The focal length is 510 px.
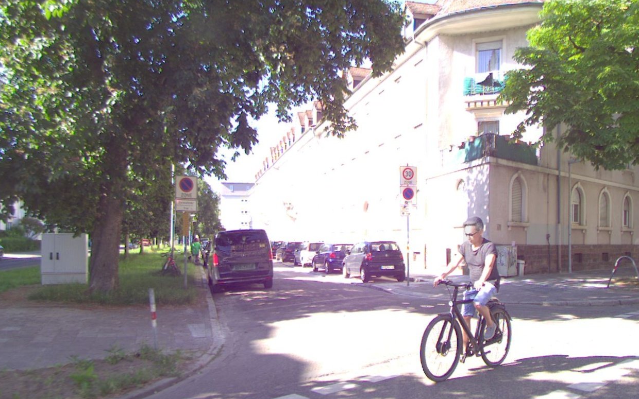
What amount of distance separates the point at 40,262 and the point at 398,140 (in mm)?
18035

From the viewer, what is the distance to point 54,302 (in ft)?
34.7

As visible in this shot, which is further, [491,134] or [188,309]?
[491,134]

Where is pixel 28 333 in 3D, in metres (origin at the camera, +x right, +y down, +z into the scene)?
(-4.53, 2.01, 7.83)

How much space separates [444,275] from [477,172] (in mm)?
13635

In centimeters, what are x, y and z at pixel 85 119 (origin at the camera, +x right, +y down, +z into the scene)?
(-481, -156, 1065)

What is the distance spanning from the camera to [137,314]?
10.0 m

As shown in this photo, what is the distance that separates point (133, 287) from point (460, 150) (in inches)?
539

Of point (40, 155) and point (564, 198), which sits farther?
point (564, 198)

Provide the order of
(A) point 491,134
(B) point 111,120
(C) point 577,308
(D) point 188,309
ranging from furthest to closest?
(A) point 491,134 > (C) point 577,308 > (D) point 188,309 > (B) point 111,120

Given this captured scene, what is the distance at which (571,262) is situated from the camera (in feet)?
70.9

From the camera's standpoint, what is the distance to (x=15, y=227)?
6116cm

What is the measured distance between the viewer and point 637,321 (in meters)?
9.59

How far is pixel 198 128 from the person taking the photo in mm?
10160

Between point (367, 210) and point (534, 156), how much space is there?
12.8 m

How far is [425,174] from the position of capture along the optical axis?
75.5ft

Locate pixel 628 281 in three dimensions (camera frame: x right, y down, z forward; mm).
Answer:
(10103, 2602, 16600)

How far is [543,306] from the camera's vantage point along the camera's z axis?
1184 cm

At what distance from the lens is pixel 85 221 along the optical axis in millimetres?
10975

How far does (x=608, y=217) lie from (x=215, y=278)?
20.0 meters

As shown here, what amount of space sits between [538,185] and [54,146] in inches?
671

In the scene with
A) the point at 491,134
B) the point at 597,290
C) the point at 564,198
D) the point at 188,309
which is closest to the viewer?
the point at 188,309

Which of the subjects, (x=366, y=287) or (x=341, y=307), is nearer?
(x=341, y=307)
